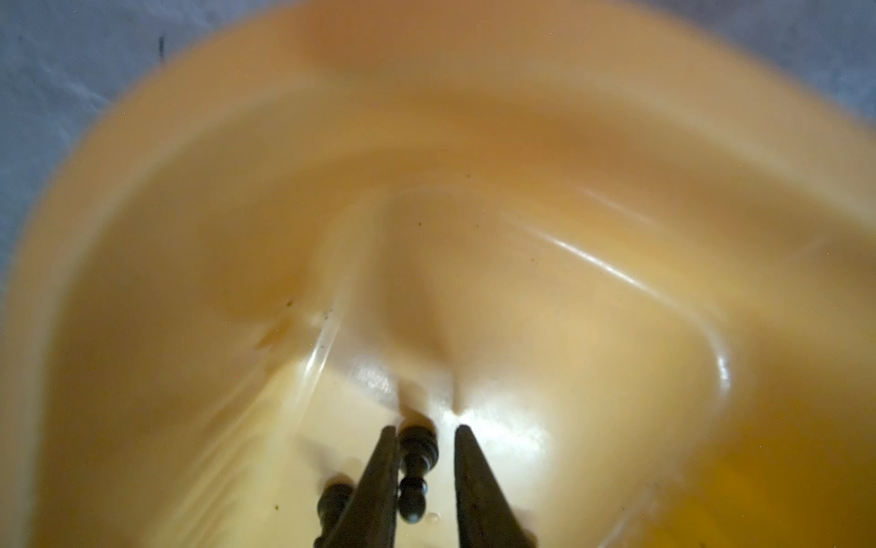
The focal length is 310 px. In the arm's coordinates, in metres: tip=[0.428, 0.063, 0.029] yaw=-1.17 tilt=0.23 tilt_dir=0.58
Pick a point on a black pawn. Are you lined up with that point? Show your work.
Black pawn: pixel (418, 444)
Going straight down, the gripper lands at: (426, 415)
Offset right in the picture ~ -0.003 m
Offset up in the picture ~ -0.007 m
Picture right, in the arm's axes = (cos(yaw), sin(yaw)) = (cos(-1.17), sin(-1.17)) = (0.390, -0.921)
Picture up, in the arm's axes = (-sin(yaw), cos(yaw)) = (0.921, 0.390)
Move = offset right * picture right + offset up * picture up = -0.003 * (0.390, -0.921) + (-0.007) * (0.921, 0.390) = (-0.008, 0.000) m
Target = tip + move = (0.428, 0.063) + (-0.008, 0.000) = (0.420, 0.063) m
Distance to move = sqrt((-0.008)**2 + 0.000**2) = 0.008 m
Lined up (within 0.02 m)? 0.008 < 0.02, so yes
